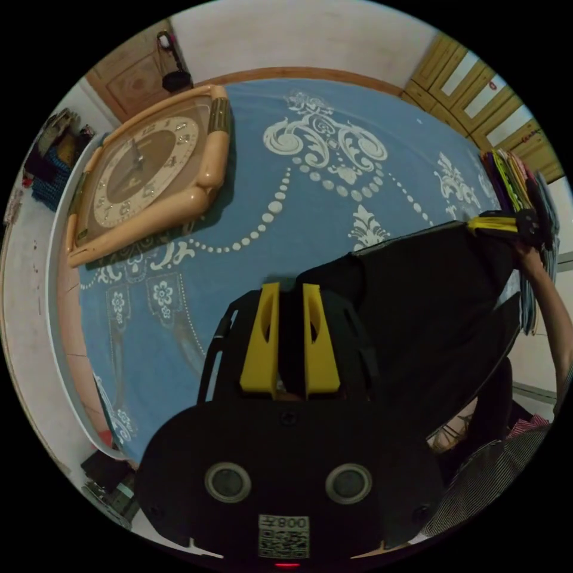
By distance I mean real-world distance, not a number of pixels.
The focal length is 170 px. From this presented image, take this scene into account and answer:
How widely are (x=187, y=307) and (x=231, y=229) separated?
11.4 cm

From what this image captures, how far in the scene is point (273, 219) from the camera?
0.660ft

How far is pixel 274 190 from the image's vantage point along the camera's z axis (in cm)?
20.2

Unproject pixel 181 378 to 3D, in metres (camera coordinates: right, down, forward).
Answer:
(-0.148, 0.120, 0.186)

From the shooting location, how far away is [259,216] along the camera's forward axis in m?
0.200

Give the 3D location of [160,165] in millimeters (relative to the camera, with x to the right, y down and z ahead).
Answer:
(-193, -190, 163)

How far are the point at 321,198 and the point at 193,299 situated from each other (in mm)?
215

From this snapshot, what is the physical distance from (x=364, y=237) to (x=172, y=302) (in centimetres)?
27.1

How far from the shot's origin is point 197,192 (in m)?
0.141

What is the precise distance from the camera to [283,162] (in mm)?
204

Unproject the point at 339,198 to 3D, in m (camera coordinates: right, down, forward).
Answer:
(0.073, -0.130, 0.207)

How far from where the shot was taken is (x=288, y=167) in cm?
20.4

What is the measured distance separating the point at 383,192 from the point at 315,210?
0.409 feet

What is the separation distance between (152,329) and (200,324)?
0.081 m

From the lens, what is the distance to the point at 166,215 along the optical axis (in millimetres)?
143

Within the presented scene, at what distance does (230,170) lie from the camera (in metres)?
0.199

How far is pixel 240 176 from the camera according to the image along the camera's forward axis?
0.200m

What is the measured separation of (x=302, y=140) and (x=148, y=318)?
0.359m
